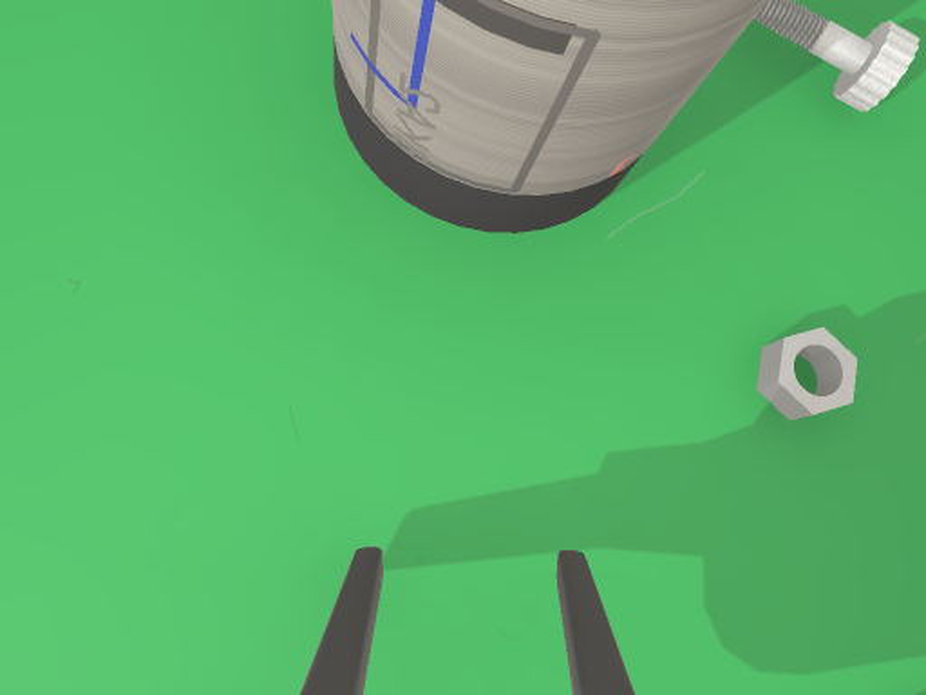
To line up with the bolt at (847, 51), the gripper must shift right.
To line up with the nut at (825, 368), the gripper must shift right.
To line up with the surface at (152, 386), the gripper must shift left.
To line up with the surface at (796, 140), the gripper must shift right.
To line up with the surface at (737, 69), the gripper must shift right.
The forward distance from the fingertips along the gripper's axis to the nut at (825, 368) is 0.03 m.
